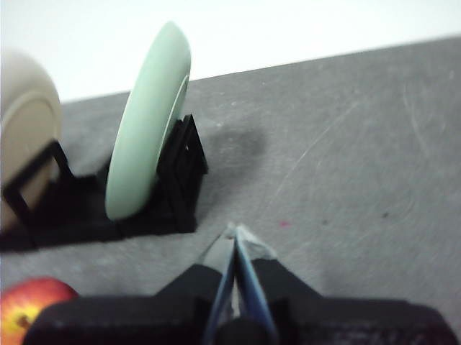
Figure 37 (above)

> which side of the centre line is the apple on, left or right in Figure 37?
left
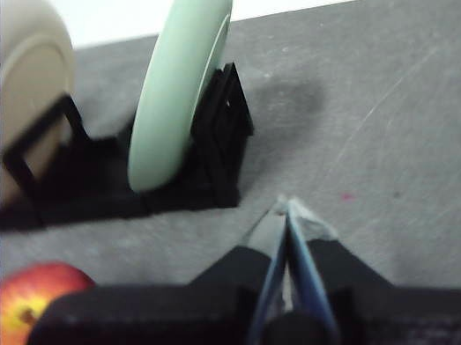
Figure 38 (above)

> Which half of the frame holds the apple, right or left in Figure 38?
left
